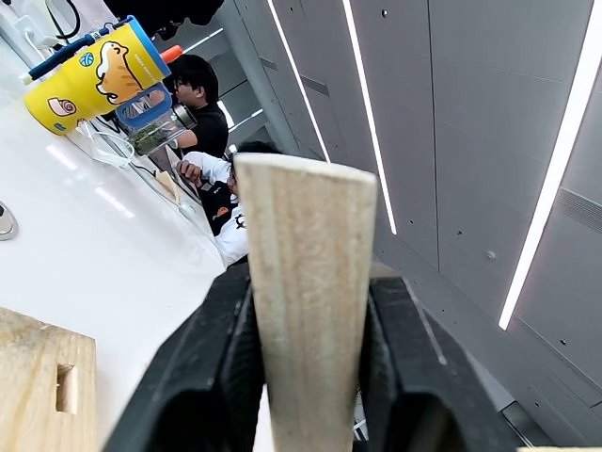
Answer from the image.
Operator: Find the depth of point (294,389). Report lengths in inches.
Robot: 2.8
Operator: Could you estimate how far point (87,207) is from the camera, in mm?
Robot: 404
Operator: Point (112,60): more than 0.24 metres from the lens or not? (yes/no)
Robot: Yes.
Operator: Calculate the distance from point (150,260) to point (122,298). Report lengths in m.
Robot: 0.141
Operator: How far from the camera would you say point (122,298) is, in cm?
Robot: 35.2
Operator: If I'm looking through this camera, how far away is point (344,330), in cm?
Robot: 6.5
